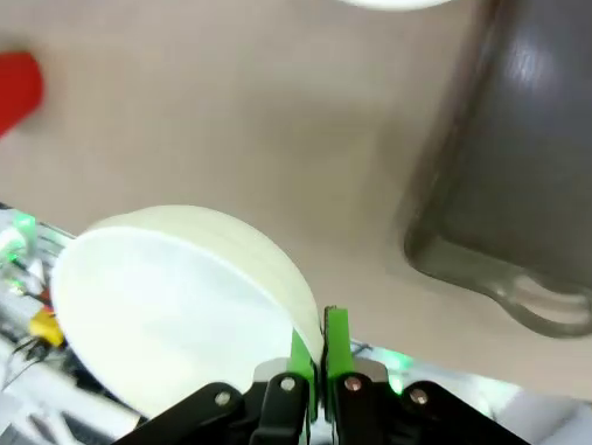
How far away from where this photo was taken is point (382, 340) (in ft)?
1.239

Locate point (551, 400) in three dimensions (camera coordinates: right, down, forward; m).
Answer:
(1.142, 0.806, 1.549)

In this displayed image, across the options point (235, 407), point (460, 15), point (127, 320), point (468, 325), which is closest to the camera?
point (235, 407)

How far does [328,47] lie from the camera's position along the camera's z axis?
0.256 meters

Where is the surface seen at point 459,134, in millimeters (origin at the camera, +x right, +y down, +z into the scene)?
(101, -55, 247)

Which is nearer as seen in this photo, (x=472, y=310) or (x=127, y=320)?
(x=127, y=320)

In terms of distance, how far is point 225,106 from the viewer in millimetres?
295

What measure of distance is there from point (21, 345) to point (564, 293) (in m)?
1.003

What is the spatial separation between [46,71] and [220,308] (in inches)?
11.47

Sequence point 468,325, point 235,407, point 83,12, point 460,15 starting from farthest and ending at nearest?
point 468,325 > point 83,12 > point 460,15 > point 235,407

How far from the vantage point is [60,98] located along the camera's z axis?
12.80 inches

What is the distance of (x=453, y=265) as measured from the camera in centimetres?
30.2

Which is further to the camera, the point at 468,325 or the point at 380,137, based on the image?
the point at 468,325

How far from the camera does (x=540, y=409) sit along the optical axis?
1.596m

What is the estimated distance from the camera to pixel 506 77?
9.25 inches

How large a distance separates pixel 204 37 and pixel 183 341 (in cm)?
20.4

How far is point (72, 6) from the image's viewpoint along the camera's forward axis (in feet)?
0.909

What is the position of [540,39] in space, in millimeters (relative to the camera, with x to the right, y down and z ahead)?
(150, -114, 216)

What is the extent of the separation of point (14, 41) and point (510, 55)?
406 mm

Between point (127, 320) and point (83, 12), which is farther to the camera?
point (83, 12)

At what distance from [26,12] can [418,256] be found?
0.388 metres

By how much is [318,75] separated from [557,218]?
202mm

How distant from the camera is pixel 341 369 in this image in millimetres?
109
